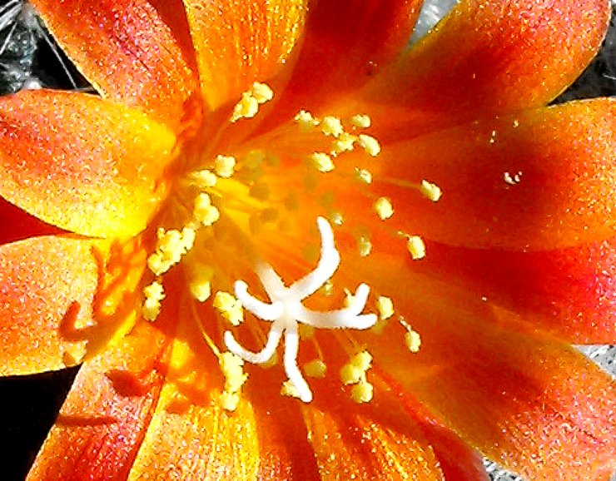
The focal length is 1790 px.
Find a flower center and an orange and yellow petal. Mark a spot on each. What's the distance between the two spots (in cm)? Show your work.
Flower center: pixel (235, 255), depth ~ 10.9 cm
Orange and yellow petal: pixel (509, 179), depth ~ 10.5 cm
Gap in the image plane ~ 1.7 cm
Depth gap = 10.9 - 10.5 = 0.4 cm
Distance = sqrt(gap in the image plane**2 + depth gap**2) = sqrt(1.7**2 + 0.4**2) = 1.7 cm
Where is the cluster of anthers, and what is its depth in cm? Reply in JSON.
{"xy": [272, 285], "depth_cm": 10.4}
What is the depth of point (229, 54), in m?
0.10
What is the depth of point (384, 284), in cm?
10.9
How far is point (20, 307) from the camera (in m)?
0.09
